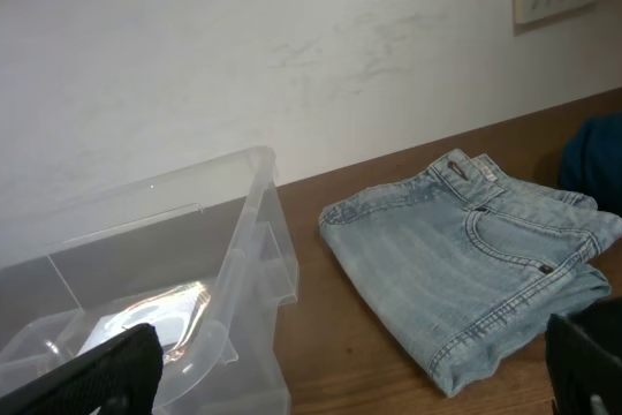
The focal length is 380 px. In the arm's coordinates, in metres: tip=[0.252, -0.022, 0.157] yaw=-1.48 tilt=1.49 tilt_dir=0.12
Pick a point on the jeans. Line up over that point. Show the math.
Jeans: pixel (464, 243)
Where the gripper would land: below the image
Error right in the image ≈ 0.077 m
Error up in the image ≈ 0.211 m
Image right, in the arm's axes = (cos(yaw), sin(yaw)) = (cos(-1.48), sin(-1.48)) = (0.091, -0.996)
Image up, in the arm's axes = (-sin(yaw), cos(yaw)) = (0.996, 0.091)
Move = error right * image right + error up * image up = 0.077 * (0.091, -0.996) + 0.211 * (0.996, 0.091) = (0.217, -0.057) m
Target = tip + move = (0.252, -0.022) + (0.217, -0.057) = (0.469, -0.079) m
Length of the move = sqrt(0.217^2 + (-0.057)^2) = 0.224 m
Already lined up (within 0.02 m)? 0.224 >= 0.02, so no
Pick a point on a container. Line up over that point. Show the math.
Container: pixel (165, 253)
Where the gripper would land: below the image
Error right in the image ≈ -0.245 m
Error up in the image ≈ 0.284 m
Image right, in the arm's axes = (cos(yaw), sin(yaw)) = (cos(-1.48), sin(-1.48)) = (0.091, -0.996)
Image up, in the arm's axes = (-sin(yaw), cos(yaw)) = (0.996, 0.091)
Move = error right * image right + error up * image up = -0.245 * (0.091, -0.996) + 0.284 * (0.996, 0.091) = (0.261, 0.270) m
Target = tip + move = (0.252, -0.022) + (0.261, 0.270) = (0.513, 0.248) m
Length of the move = sqrt(0.261^2 + 0.270^2) = 0.376 m
Already lined up (within 0.02 m)? 0.376 >= 0.02, so no
